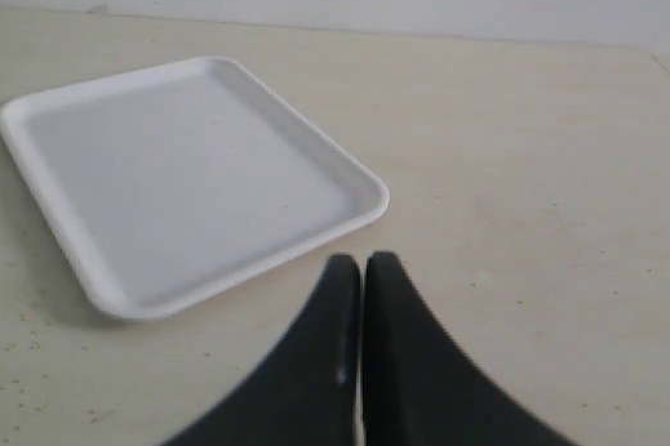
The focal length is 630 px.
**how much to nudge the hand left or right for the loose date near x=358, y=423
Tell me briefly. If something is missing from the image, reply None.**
None

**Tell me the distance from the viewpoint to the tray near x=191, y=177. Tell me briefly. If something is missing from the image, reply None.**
Its depth is about 44.8 centimetres.

